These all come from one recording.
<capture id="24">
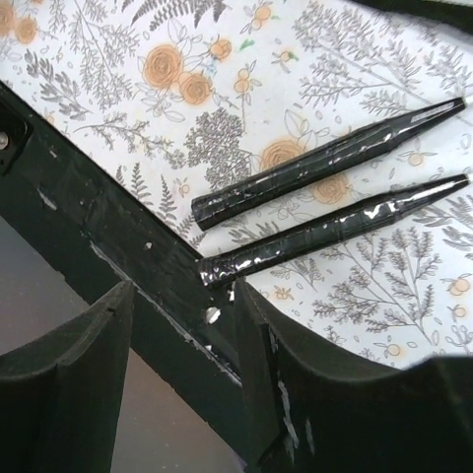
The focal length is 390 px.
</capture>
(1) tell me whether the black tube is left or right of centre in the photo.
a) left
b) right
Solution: b)
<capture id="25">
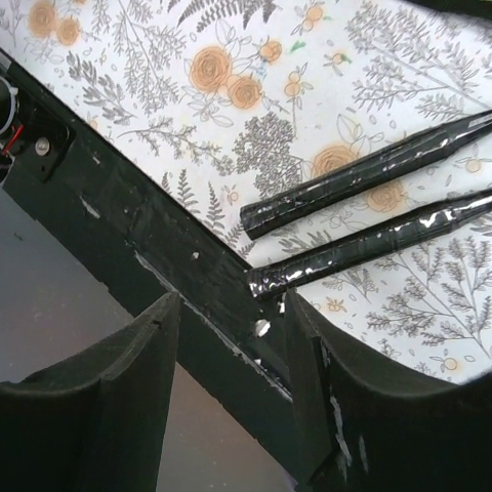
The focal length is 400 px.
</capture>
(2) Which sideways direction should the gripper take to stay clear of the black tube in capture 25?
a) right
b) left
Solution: b)
